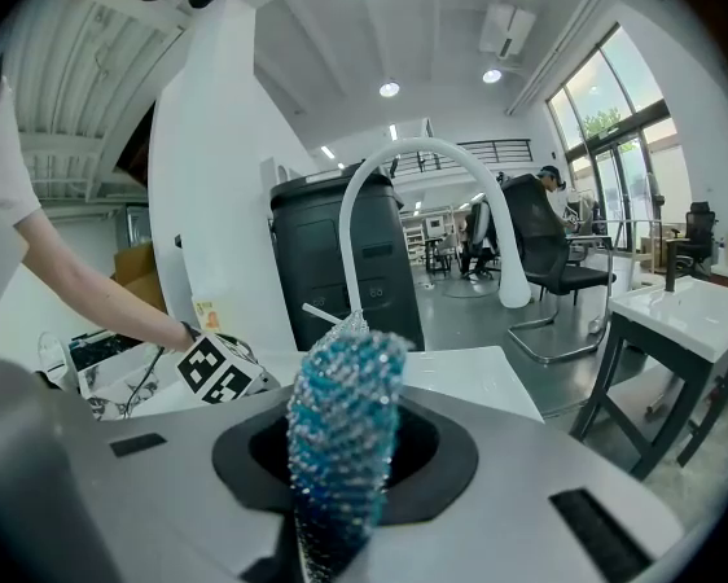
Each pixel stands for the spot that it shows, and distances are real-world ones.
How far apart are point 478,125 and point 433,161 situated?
1.652 m

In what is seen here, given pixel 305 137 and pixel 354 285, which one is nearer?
pixel 354 285

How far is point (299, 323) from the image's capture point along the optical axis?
78.1cm

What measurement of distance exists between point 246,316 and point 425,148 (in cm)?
60.8

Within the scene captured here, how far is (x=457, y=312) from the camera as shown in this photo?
1795mm

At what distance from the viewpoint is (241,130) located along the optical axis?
0.519 meters

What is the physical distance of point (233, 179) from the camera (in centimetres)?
50.9

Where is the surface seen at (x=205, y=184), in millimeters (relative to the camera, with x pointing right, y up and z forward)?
(-455, 310, 420)

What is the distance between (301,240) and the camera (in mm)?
723

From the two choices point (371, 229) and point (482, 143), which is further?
point (482, 143)

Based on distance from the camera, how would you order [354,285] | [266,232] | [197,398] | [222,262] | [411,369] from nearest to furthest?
[197,398] → [354,285] → [411,369] → [222,262] → [266,232]

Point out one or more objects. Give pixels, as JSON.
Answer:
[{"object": "blue scrubber", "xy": [349, 399]}]

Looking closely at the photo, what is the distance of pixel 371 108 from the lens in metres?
3.800

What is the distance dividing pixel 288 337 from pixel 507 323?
162.0 cm

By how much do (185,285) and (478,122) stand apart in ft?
22.146

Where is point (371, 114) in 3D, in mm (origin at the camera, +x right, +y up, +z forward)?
(253, 4520, 3981)

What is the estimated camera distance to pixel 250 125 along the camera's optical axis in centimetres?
56.0

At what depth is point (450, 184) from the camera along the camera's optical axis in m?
4.568
